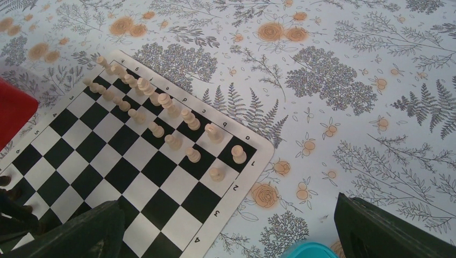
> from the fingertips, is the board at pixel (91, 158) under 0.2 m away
nope
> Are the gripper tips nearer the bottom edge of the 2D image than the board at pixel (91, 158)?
yep
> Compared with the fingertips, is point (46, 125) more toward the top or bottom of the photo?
top
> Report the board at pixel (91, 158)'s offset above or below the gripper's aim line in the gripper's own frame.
down: 0.106 m
